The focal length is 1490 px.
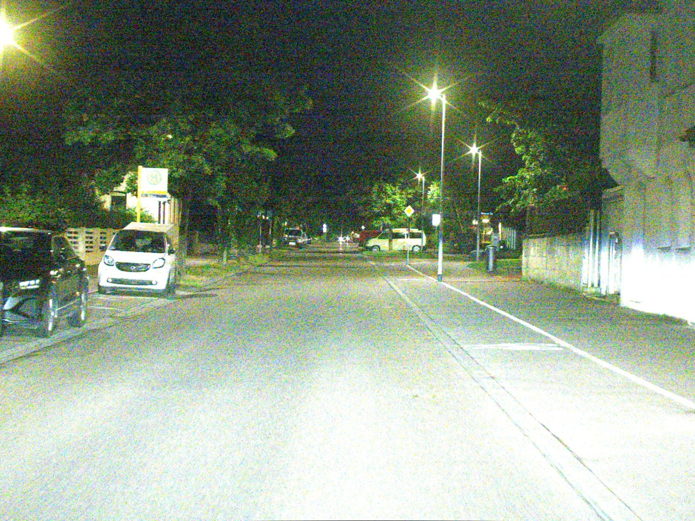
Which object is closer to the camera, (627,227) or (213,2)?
(627,227)

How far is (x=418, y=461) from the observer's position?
9974mm

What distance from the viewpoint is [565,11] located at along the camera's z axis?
198 feet

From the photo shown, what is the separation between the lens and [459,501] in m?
8.44

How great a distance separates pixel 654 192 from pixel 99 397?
18724 millimetres

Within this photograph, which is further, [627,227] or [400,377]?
[627,227]

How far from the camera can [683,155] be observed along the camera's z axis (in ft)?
86.9

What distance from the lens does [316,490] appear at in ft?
28.7

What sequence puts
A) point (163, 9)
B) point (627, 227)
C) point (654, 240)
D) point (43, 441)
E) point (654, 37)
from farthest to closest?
point (163, 9), point (627, 227), point (654, 240), point (654, 37), point (43, 441)

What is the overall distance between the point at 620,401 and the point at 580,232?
87.4 feet

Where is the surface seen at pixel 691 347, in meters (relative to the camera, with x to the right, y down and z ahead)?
(4.57, 1.15, 19.72)

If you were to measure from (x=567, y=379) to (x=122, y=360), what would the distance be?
5171mm

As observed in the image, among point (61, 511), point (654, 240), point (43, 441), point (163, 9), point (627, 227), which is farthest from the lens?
point (163, 9)

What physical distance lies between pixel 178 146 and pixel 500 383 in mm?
29390

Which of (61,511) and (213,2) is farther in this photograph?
(213,2)

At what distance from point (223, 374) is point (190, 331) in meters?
6.58

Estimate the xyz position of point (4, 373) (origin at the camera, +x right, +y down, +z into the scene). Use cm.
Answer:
(-351, 114, 1528)

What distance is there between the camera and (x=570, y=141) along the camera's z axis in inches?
1678

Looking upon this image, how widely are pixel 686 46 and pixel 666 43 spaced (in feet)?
2.41

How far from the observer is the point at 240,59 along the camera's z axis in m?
43.4

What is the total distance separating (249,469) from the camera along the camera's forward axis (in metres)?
9.59

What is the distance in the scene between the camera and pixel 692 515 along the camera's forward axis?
7.85 m

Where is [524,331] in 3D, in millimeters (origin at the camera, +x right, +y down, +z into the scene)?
(2690, 1063, 22596)
